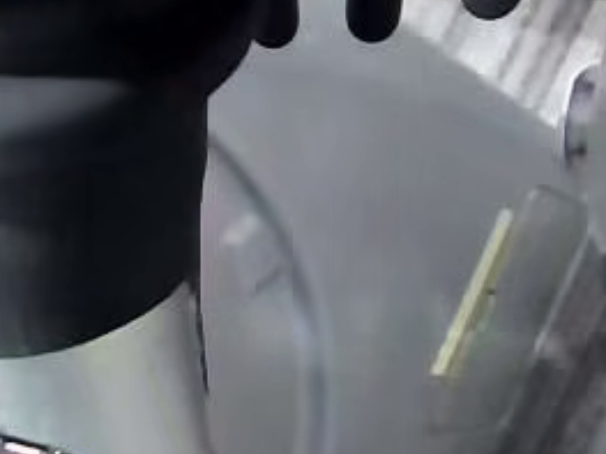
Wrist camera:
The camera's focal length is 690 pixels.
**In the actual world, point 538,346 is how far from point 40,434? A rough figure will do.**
46 cm.

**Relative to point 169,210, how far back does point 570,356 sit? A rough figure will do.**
43 cm.

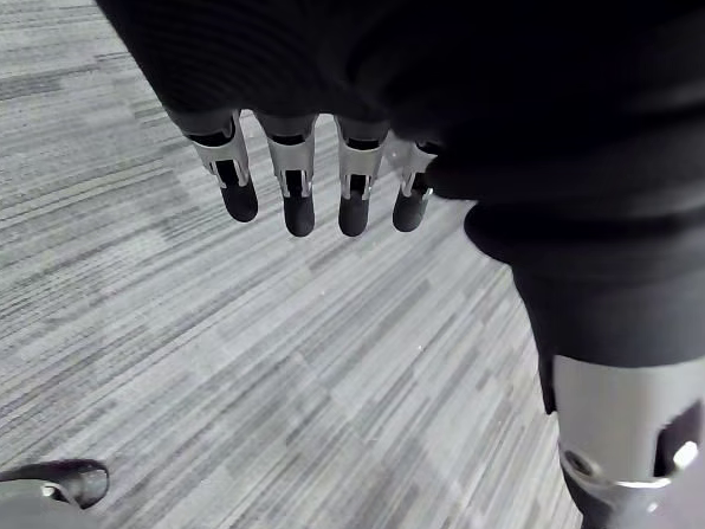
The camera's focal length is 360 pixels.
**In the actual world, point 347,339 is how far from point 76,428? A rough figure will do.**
44 cm.

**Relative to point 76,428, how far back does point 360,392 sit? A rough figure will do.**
24 cm.

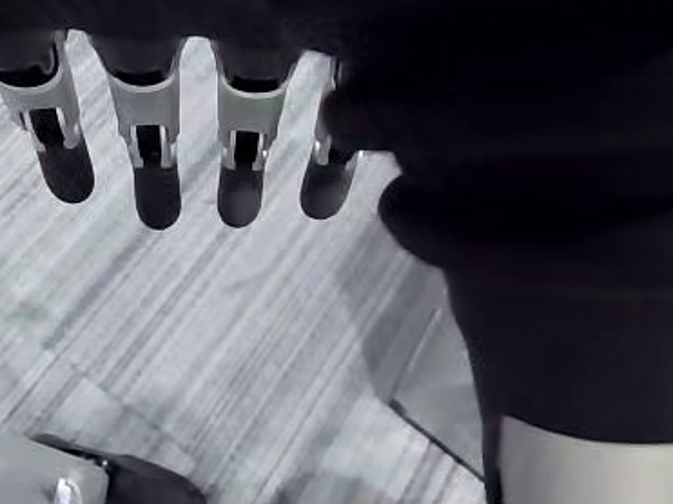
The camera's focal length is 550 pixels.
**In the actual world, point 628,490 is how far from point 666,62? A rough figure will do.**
4 cm.

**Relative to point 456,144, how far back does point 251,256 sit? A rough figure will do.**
57 cm.

